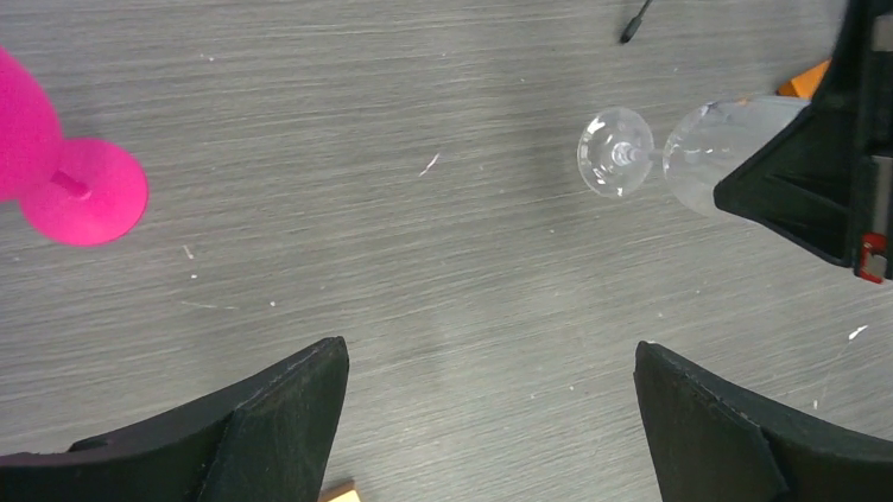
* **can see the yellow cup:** 0.
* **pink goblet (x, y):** (70, 188)
